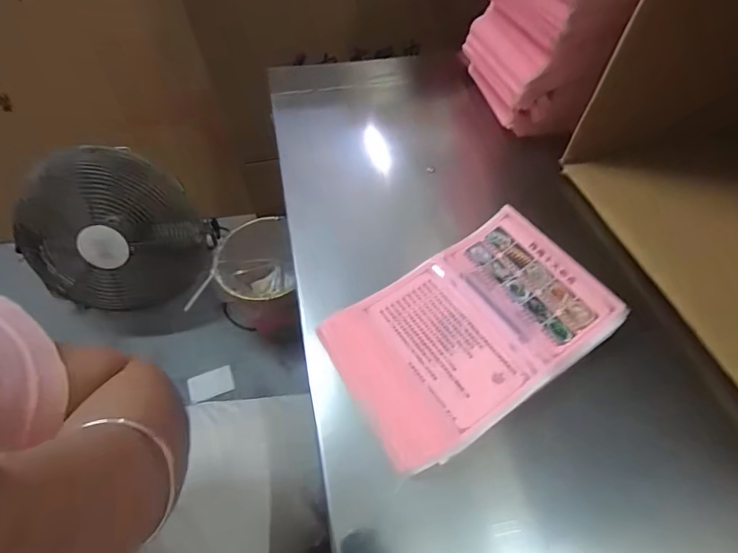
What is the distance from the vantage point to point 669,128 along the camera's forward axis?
36.0 centimetres

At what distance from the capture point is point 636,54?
1.067 ft

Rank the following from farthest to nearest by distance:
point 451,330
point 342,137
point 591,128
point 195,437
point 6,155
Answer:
1. point 6,155
2. point 342,137
3. point 195,437
4. point 591,128
5. point 451,330

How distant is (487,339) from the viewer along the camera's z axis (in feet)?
1.030

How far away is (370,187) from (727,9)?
1.499 ft

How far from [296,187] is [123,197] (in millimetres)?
501

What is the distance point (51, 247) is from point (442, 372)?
910 mm

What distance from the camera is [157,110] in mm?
1133

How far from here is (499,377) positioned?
0.300 metres

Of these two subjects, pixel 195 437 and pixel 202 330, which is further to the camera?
pixel 202 330

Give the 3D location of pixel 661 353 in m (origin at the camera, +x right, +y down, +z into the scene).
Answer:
(0.294, 0.078, 0.428)

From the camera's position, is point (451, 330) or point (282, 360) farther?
point (282, 360)

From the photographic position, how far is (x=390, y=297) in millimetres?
333

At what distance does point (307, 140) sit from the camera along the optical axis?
0.582 meters

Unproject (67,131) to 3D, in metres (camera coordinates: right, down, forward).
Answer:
(-0.748, -0.359, 1.056)

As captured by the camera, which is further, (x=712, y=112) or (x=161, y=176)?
(x=161, y=176)

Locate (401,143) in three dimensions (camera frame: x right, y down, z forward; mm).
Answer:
(47, -192, 615)

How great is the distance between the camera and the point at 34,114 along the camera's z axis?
3.315 ft

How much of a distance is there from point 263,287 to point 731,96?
93.3 centimetres

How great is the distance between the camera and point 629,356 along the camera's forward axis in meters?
0.448

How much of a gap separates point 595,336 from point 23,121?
1.279 metres

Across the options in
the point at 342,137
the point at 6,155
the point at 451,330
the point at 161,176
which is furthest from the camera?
the point at 6,155

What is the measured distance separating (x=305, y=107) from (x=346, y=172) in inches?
5.40
